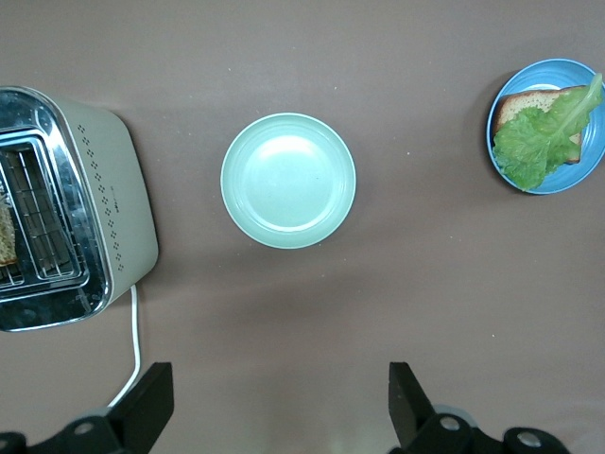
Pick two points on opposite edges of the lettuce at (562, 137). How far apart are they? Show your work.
Physical size ≈ 8.9 cm
Opposite edges: (542, 110), (577, 156)
Apparent size = √((577 - 542)² + (156 - 110)²) = 58 px
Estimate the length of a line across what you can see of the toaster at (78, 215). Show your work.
Physical size ≈ 24.1 cm
Opposite edges: (78, 103), (78, 320)
Apparent size = 320 - 103 = 217 px
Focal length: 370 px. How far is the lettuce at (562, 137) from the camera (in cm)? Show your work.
Distance = focal length · physical size / apparent size = 370 · 8.9 / 58 = 56.8 cm
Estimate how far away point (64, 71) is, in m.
0.510
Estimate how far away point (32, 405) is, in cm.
60.2
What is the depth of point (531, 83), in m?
0.549
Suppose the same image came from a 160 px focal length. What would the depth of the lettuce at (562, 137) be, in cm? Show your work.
Distance = focal length · physical size / apparent size = 160 · 8.9 / 58 = 24.6 cm
